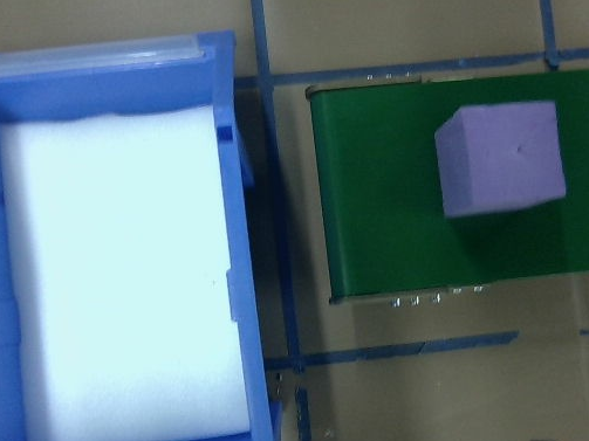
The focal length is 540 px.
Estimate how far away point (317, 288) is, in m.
0.443
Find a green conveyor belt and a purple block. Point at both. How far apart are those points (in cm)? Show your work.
Green conveyor belt: pixel (394, 243), depth ~ 37.6 cm
Purple block: pixel (497, 150), depth ~ 34.1 cm
Offset across the image ~ 8.3 cm
Depth offset = 37.6 - 34.1 = 3.5 cm
Distance = sqrt(offset across the image**2 + depth offset**2) = sqrt(8.3**2 + 3.5**2) = 9.0 cm
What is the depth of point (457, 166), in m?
0.355
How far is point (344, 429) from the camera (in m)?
0.440
